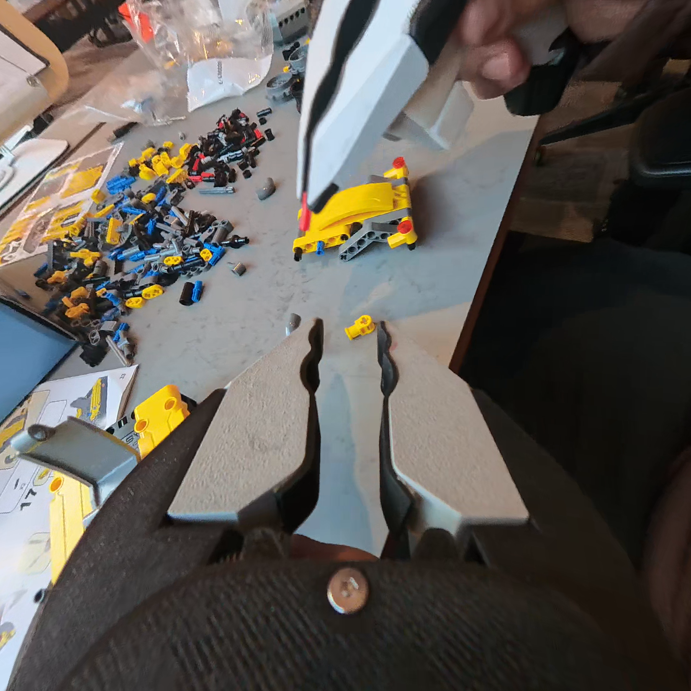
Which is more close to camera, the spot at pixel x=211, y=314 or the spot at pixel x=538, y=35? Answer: the spot at pixel x=538, y=35
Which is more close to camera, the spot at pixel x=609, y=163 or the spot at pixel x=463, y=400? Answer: the spot at pixel x=463, y=400
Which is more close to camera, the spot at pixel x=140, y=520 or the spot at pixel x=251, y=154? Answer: the spot at pixel x=140, y=520
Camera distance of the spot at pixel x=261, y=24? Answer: 42.6 centimeters
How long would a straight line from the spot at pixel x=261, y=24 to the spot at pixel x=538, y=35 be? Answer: 41.2 centimeters
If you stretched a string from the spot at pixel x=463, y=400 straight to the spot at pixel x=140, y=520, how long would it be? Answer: 7.7 centimeters
